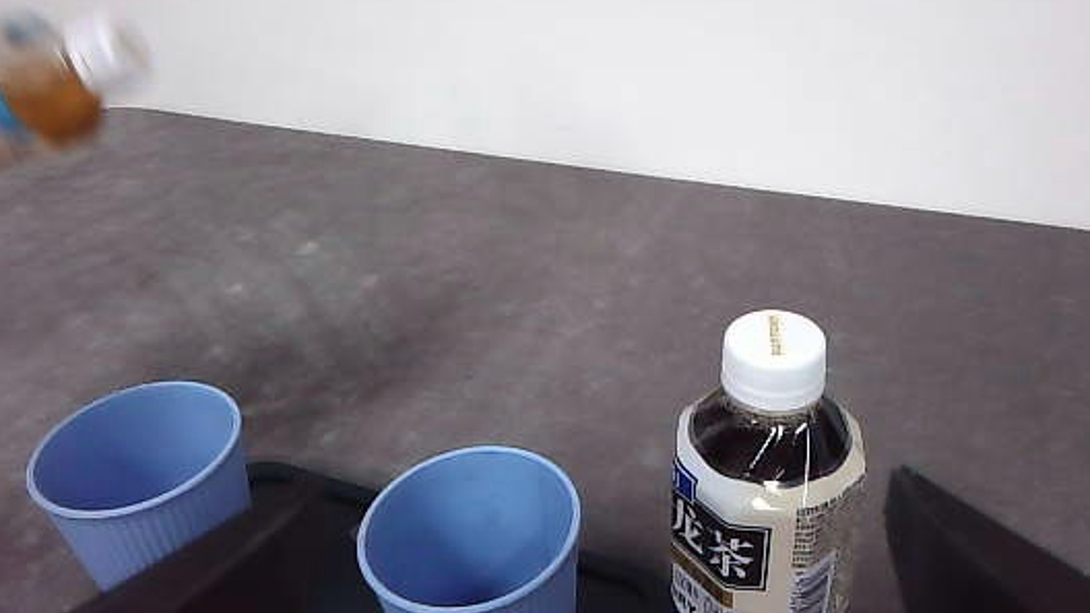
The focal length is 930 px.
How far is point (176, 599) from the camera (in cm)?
8.8
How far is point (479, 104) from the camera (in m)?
0.839
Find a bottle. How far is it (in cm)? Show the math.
Position in the image: (768, 453)
Edge pixels: (671, 540), (853, 550)
Size in the image = sqrt((853 - 671)^2 + (550 - 540)^2) = 182 px
Real size: about 5.7 cm
Distance from the camera = focal length * real size / size in the image = 930 * 5.7 / 182 = 29.1 cm
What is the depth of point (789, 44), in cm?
71.4
